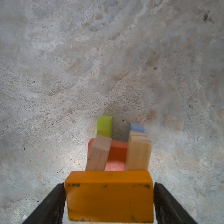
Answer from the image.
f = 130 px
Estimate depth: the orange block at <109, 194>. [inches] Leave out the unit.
3.3
